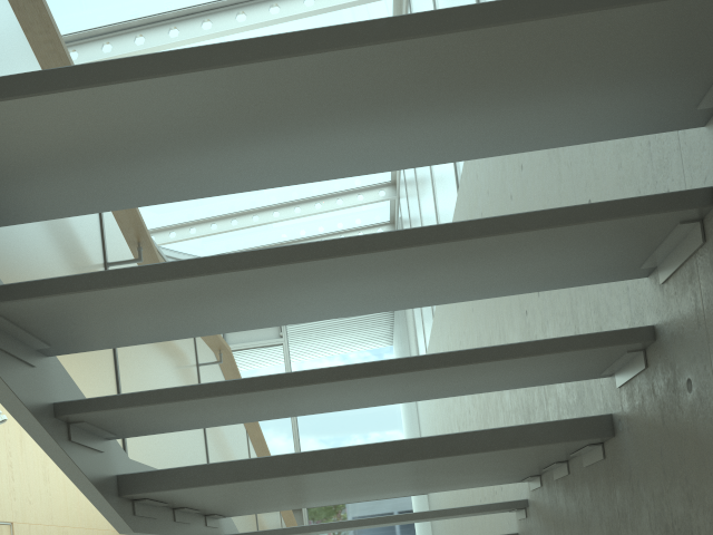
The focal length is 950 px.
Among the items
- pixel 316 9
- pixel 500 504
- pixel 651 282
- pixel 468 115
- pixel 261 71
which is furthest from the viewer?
pixel 316 9

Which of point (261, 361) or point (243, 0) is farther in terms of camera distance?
point (261, 361)

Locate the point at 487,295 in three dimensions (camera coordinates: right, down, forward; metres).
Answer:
(0.32, 0.07, 2.39)

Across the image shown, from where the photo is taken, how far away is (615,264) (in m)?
2.27

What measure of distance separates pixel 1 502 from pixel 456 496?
188 inches

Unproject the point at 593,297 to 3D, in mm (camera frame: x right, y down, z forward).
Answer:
(719, 97, 2972)

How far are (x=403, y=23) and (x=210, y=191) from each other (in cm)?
59

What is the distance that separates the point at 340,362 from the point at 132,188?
43.1ft

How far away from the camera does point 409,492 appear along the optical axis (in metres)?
4.22

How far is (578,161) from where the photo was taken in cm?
305

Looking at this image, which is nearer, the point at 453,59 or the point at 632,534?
the point at 453,59

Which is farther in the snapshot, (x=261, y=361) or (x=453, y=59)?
(x=261, y=361)

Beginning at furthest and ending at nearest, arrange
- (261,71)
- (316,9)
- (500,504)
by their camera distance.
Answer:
(316,9)
(500,504)
(261,71)

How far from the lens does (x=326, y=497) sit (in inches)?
155

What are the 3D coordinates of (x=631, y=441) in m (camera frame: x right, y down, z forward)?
(0.77, 0.48, 2.64)

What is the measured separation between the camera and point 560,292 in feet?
11.3

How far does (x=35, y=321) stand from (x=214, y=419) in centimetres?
74

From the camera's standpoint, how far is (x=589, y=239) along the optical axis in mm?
2053

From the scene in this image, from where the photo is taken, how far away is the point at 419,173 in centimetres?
975

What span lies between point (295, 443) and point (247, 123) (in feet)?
43.2

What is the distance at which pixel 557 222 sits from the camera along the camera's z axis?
1.95 meters

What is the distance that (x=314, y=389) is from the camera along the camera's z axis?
2433mm

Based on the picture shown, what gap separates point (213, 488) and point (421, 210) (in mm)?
7231
